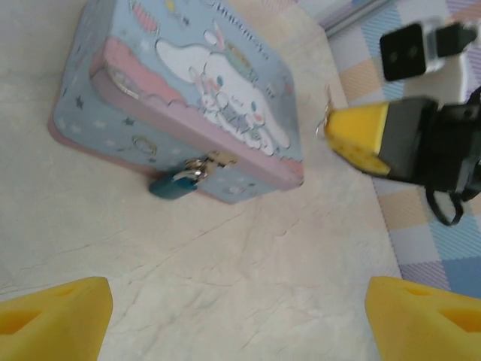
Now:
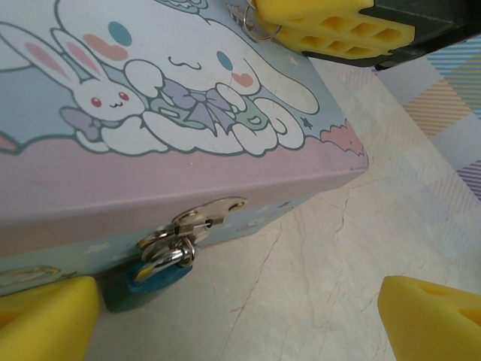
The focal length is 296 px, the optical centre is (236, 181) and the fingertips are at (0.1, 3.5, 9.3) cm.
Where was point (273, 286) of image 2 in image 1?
[225, 235]
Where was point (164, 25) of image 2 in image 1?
[236, 82]
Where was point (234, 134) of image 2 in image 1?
[244, 135]
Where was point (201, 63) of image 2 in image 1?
[243, 103]
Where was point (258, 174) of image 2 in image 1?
[247, 154]
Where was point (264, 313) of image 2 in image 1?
[214, 243]
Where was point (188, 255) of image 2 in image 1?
[201, 176]
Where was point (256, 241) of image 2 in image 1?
[227, 208]
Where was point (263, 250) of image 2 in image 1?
[228, 215]
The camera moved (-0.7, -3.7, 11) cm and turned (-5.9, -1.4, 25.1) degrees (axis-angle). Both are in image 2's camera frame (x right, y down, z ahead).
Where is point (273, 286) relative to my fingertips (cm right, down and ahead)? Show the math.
In image 1: (225, 235)
Lens distortion: small
With the camera's turn undone = (225, 235) rotated by (5.9, 1.4, -25.1) degrees = (249, 203)
Parallax in y = 203 - 286 = -83 px
Pixels from centre = 203 - 181 = 22 px
Depth = (focal length × move down - pixels from centre × move ahead) / parallax = (296 × (-3.7) - 22 × 11) / (-83) = (-1095.2 - 242) / (-83) = -1337.2 / (-83) = 16.1 cm
Right of the camera = (x - centre x) × depth / focal length = (273 - 236) × 16.1 / 296 = 2.0 cm
Down from the camera = (y - centre y) × depth / focal length = (286 - 181) × 16.1 / 296 = 5.7 cm
From the fingertips = (right, down, depth) - fingertips = (2.0, 5.7, 16.1) - (0.1, 3.5, 9.3) = (1.9, 2.2, 6.8) cm
Between the fingers? no
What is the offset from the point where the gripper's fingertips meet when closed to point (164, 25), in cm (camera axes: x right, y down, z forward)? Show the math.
In image 1: (236, 82)
Lens distortion: small
With the camera's turn undone = (236, 82) rotated by (5.9, 1.4, -25.1) degrees = (193, 56)
Parallax in y = 56 - 25 = 31 px
Pixels from centre = 56 - 181 = -125 px
Depth = (focal length × move down - pixels from centre × move ahead) / parallax = (296 × (-3.7) - (-125) × 11) / 31 = (-1095.2 - (-1375)) / 31 = 279.8 / 31 = 9.0 cm
Right of the camera = (x - centre x) × depth / focal length = (164 - 236) × 9.0 / 296 = -2.2 cm
Down from the camera = (y - centre y) × depth / focal length = (25 - 181) × 9.0 / 296 = -4.7 cm
From the fingertips = (right, down, depth) - fingertips = (-2.2, -4.7, 9.0) - (0.1, 3.5, 9.3) = (-2.3, -8.2, -0.3) cm
Between the fingers? no
